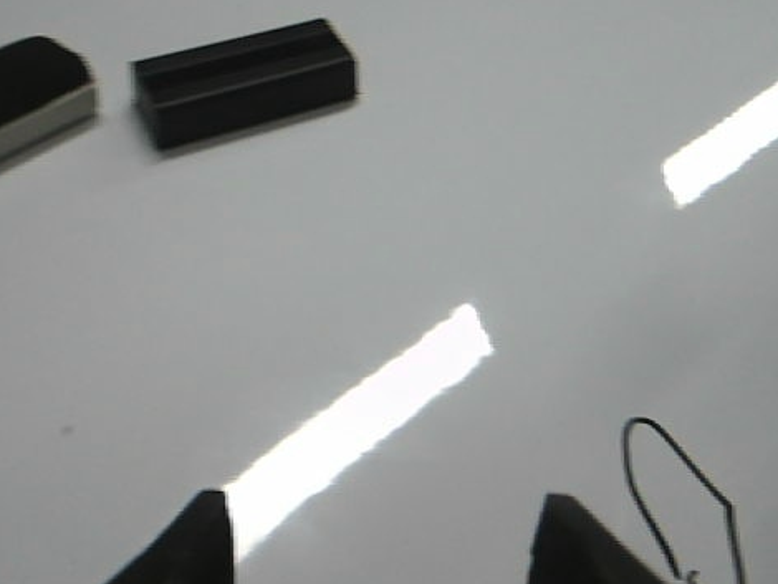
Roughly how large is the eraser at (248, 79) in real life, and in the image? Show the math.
Actual size ≈ 12.5 cm
Opposite edges: (140, 107), (352, 54)
Size in pixels = √((352 - 140)² + (107 - 54)²) = 219 px
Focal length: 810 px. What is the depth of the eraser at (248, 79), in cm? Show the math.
Distance from the camera = focal length × actual size / size in pixels = 810 × 12.5 / 219 = 46.2 cm
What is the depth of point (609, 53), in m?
0.534
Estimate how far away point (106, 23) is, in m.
0.536
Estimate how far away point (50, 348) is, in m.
0.380
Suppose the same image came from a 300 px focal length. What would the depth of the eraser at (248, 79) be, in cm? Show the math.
Distance from the camera = focal length × actual size / size in pixels = 300 × 12.5 / 219 = 17.1 cm
